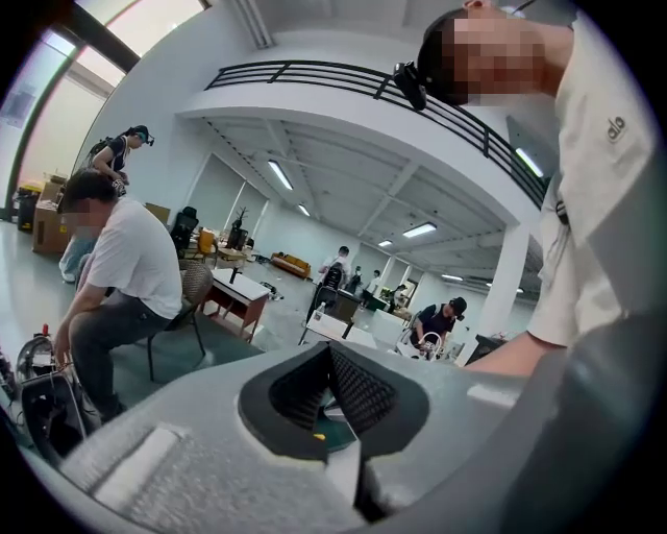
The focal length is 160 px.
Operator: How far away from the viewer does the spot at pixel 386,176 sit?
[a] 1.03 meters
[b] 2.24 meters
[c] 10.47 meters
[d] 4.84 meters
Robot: [b]
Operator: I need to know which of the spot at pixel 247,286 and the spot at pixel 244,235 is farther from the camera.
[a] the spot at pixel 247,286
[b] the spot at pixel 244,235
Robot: [b]
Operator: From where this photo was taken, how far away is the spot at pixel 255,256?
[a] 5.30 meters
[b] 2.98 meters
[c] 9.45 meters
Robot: [a]
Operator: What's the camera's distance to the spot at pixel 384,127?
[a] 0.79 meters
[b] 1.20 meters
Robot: [b]
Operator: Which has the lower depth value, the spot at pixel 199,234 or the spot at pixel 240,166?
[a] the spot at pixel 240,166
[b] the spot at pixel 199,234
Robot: [b]
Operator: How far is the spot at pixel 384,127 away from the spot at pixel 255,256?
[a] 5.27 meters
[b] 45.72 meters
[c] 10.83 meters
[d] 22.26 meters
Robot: [a]
